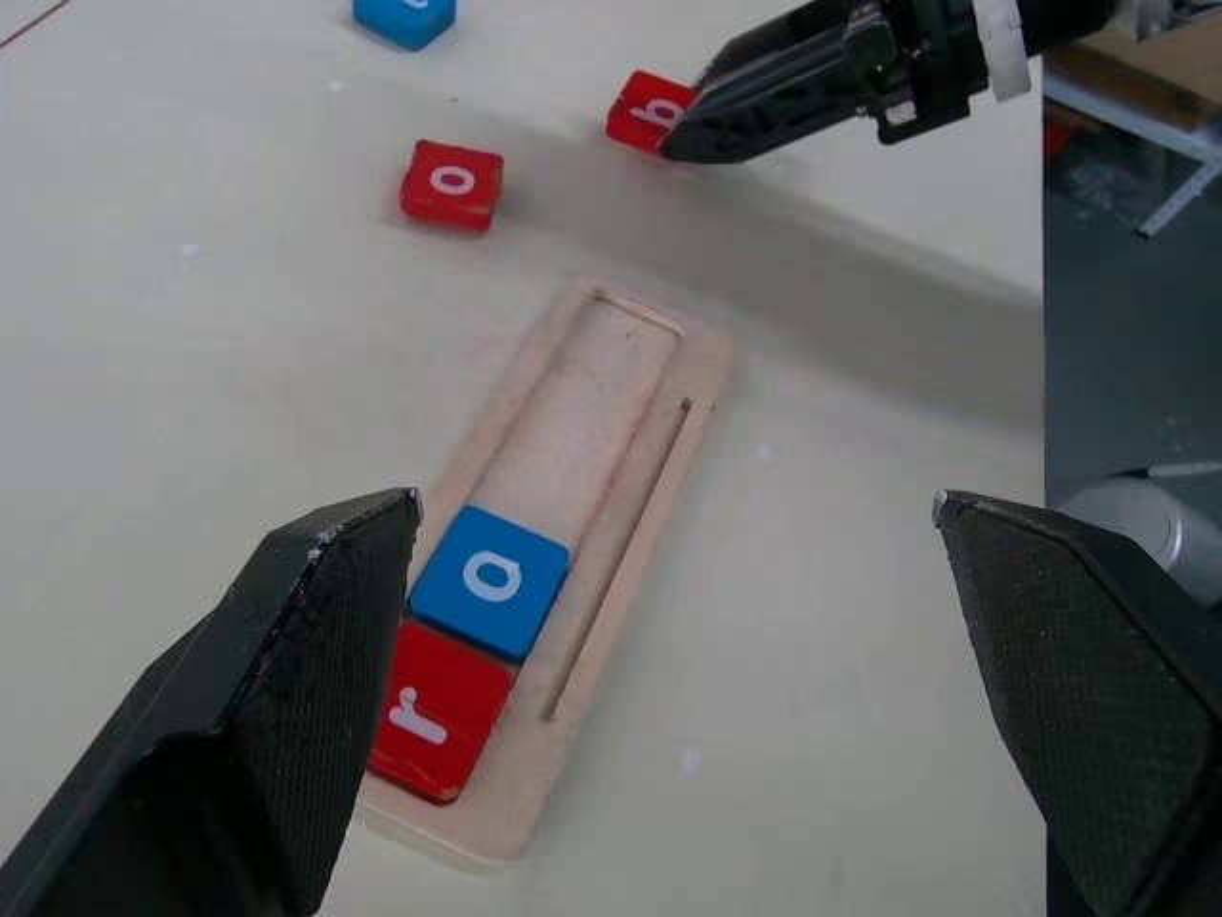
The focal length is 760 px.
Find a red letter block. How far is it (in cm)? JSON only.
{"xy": [451, 182], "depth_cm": 24.8}
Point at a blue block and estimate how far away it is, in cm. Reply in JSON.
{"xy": [489, 581], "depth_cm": 18.5}
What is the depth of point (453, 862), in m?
0.161
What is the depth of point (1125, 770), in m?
0.066
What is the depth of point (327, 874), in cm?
7.3
